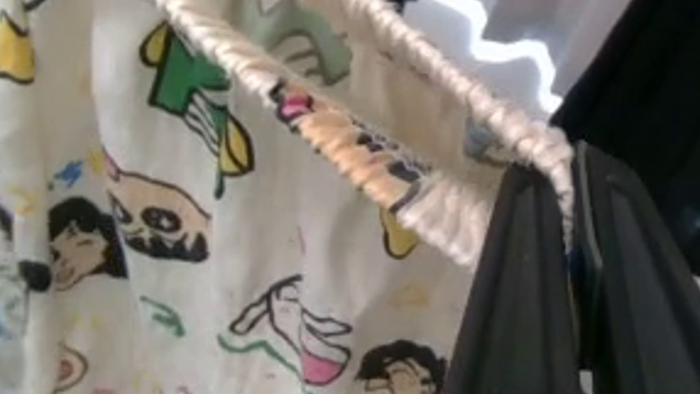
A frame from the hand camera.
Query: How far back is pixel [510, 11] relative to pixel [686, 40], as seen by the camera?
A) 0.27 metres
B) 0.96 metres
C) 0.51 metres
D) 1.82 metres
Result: B
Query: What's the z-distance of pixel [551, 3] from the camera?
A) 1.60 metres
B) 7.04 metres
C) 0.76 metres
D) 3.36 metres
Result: A
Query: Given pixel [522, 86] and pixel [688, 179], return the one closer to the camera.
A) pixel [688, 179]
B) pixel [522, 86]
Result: A
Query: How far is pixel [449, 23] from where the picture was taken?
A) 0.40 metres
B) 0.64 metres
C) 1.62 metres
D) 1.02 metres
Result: C
